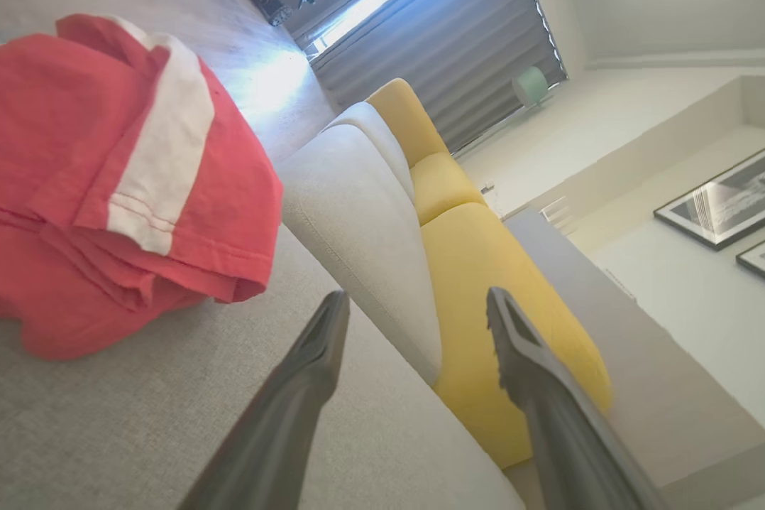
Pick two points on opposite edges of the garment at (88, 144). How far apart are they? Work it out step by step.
Actual span ≈ 14.2 cm
Edge pixels: (51, 36), (149, 320)
Span in the image = √((149 - 51)² + (320 - 36)²) = 300 px
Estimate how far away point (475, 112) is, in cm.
359.5
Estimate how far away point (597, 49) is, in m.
3.241
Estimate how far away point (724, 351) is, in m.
1.100
